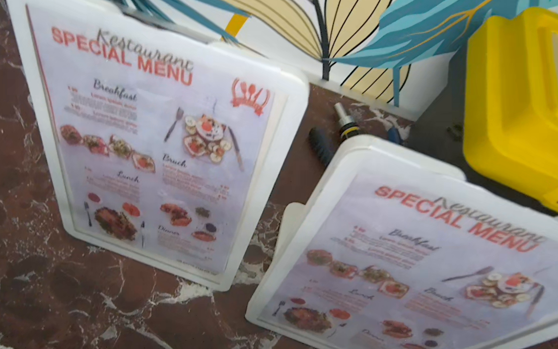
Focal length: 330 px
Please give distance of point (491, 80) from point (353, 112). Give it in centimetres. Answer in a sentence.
Taking depth into account, point (491, 80) and point (353, 112) are 18.6cm apart.

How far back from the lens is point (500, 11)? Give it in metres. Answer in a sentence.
In this image, the depth of point (500, 11) is roughly 0.411m.

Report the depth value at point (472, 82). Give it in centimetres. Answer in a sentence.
Along the camera's viewing axis, point (472, 82) is 33.3cm out.

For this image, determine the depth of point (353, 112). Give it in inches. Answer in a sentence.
The z-distance from the camera to point (353, 112) is 18.9in.

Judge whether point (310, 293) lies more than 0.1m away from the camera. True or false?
true

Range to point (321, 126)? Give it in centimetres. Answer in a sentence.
Point (321, 126) lies at roughly 45.3cm from the camera.

